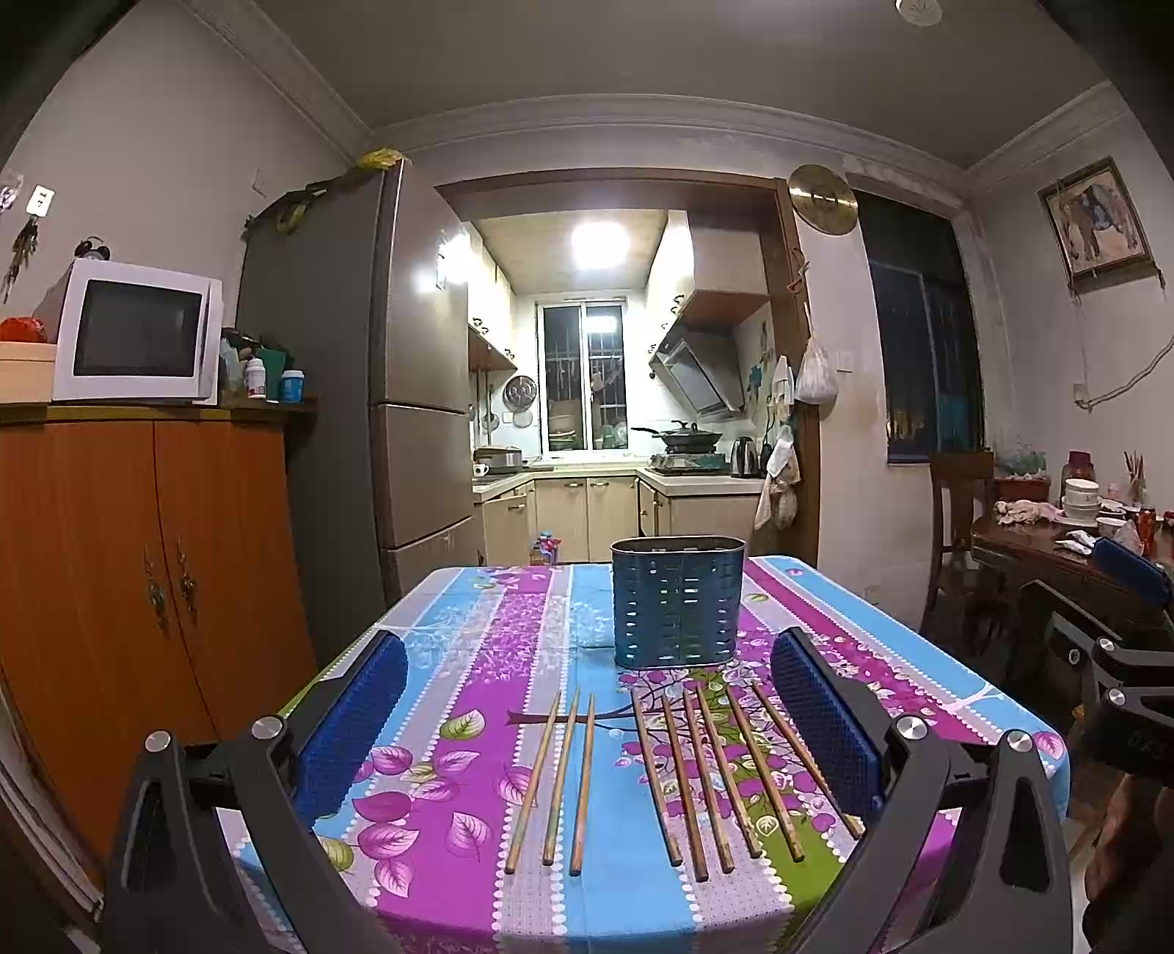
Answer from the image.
**Question:** What's the blue perforated utensil holder @ (x=674, y=588)'s width? Tell me briefly.
**Answer:** Probably around 14.3 centimeters.

**Question:** Calculate the distance from the blue perforated utensil holder @ (x=674, y=588) to the fridge @ (x=352, y=289). Tell me briefly.
**Answer:** Around 104.9 centimeters.

**Question:** How far off is the blue perforated utensil holder @ (x=674, y=588) from whoever took this picture? Tell me briefly.
**Answer:** I'd say 47.5 centimeters.

